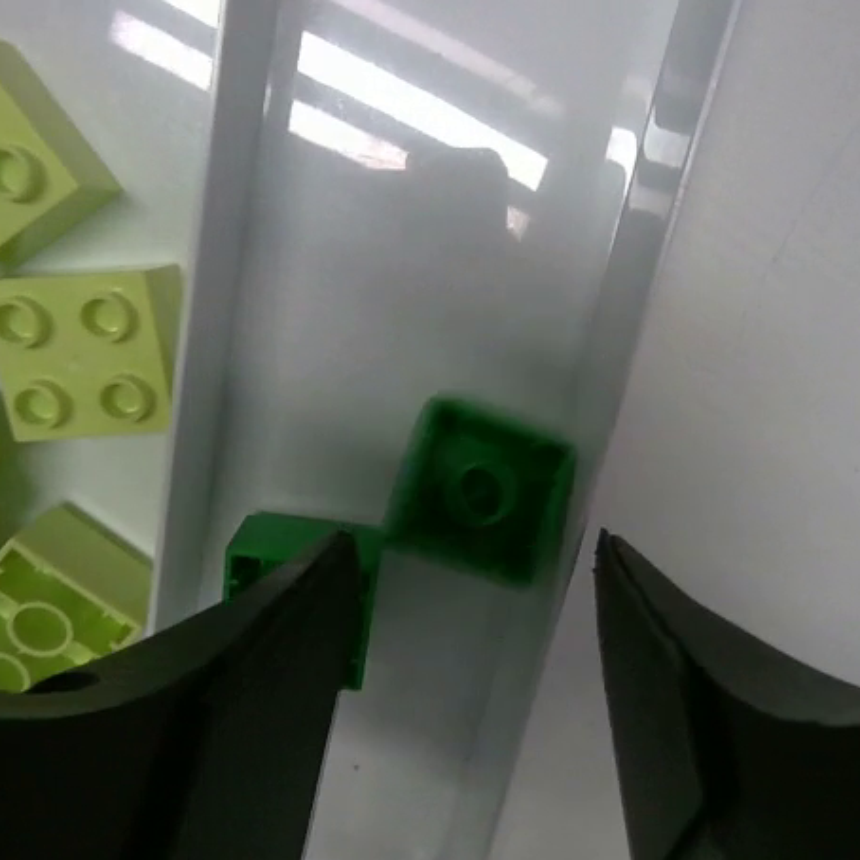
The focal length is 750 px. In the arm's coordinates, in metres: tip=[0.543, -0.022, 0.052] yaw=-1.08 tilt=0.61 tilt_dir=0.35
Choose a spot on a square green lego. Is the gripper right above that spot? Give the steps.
Square green lego: at (82, 341)
Going straight down, the gripper lands at: (472, 532)
Offset right in the picture ≈ -0.074 m
Offset up in the picture ≈ 0.040 m
Picture right, in the arm's axes = (cos(yaw), sin(yaw)) = (cos(-1.08), sin(-1.08)) = (0.471, -0.882)
Picture up, in the arm's axes = (-sin(yaw), cos(yaw)) = (0.882, 0.471)
Move = offset right × picture right + offset up × picture up = -0.074 × (0.471, -0.882) + 0.040 × (0.882, 0.471) = (0.000, 0.084) m
Target = tip + move = (0.543, -0.022) + (0.000, 0.084) = (0.543, 0.062) m
Distance to move = √(0.000² + 0.084²) = 0.084 m
Lined up (within 0.02 m)? 0.084 ≥ 0.02, so no
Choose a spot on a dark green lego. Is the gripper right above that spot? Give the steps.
Dark green lego: at (487, 478)
Going straight down, the gripper lands at: (472, 532)
Offset right in the picture ≈ 0.004 m
Offset up in the picture ≈ 0.012 m
Picture right, in the arm's axes = (cos(yaw), sin(yaw)) = (cos(-1.08), sin(-1.08)) = (0.471, -0.882)
Picture up, in the arm's axes = (-sin(yaw), cos(yaw)) = (0.882, 0.471)
Move = offset right × picture right + offset up × picture up = 0.004 × (0.471, -0.882) + 0.012 × (0.882, 0.471) = (0.012, 0.002) m
Target = tip + move = (0.543, -0.022) + (0.012, 0.002) = (0.555, -0.020) m
Distance to move = √(0.012² + 0.002²) = 0.012 m
Lined up (within 0.02 m)? 0.012 < 0.02, so yes
